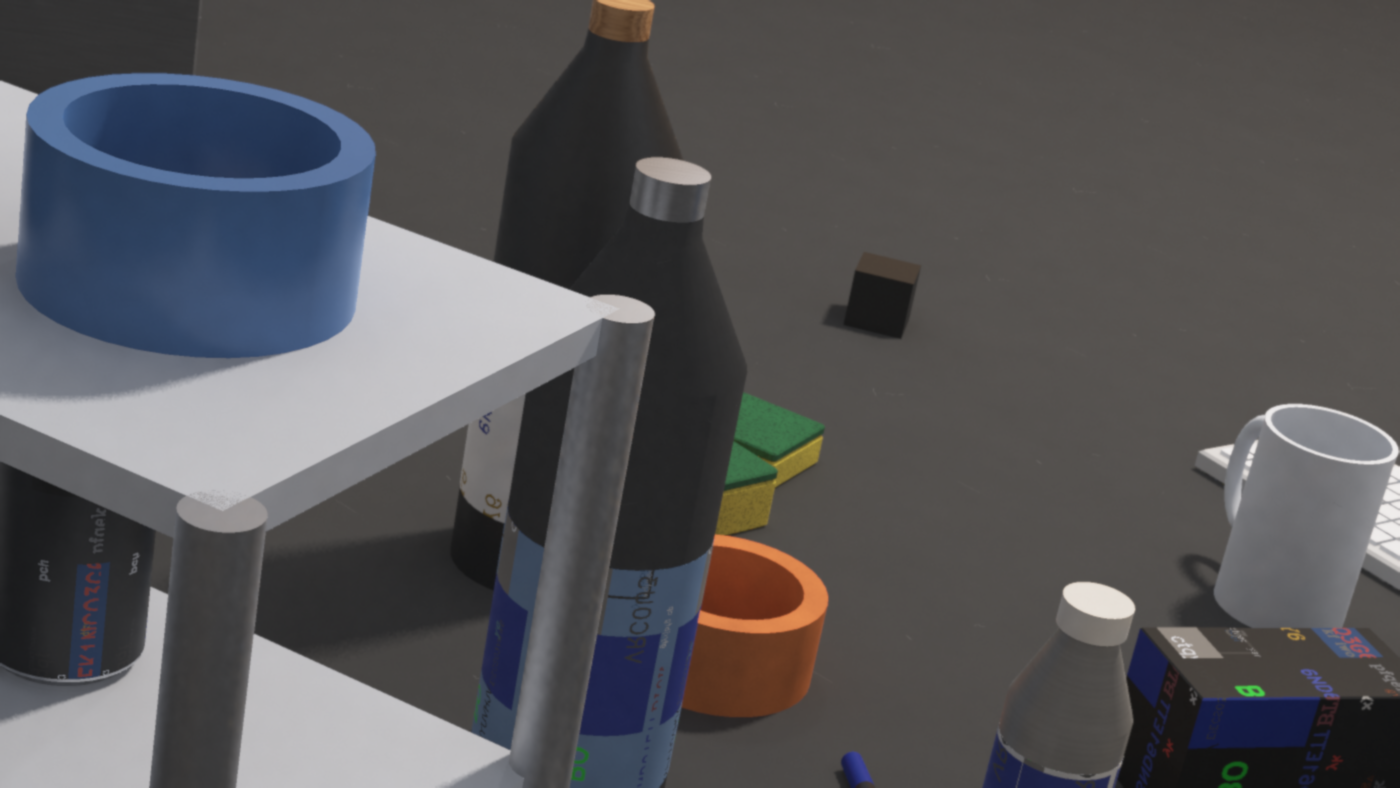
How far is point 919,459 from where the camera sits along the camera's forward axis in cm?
151.5

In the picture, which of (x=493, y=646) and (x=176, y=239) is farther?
(x=493, y=646)

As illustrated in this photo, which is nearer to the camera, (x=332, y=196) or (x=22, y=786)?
(x=332, y=196)

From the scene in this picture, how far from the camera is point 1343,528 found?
1349mm

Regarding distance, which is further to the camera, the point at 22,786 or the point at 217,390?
the point at 22,786

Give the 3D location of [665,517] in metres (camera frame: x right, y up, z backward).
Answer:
(-0.014, -0.050, -0.975)

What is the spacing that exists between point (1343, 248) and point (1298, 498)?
0.778 metres

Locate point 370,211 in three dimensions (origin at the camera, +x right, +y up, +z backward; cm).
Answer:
(-23.7, 13.1, -174.5)

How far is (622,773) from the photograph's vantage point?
3.364 ft

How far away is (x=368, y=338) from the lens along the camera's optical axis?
682mm

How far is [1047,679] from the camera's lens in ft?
3.288

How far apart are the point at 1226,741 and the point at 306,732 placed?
51.8 cm

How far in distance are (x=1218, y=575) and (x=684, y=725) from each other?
0.393m

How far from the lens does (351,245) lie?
672mm

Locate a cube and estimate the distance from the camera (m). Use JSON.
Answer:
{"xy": [882, 295], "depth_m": 1.688}

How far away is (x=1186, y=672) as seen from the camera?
1150 mm

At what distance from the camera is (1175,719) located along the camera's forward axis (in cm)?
115.1

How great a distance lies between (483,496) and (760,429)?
9.73 inches
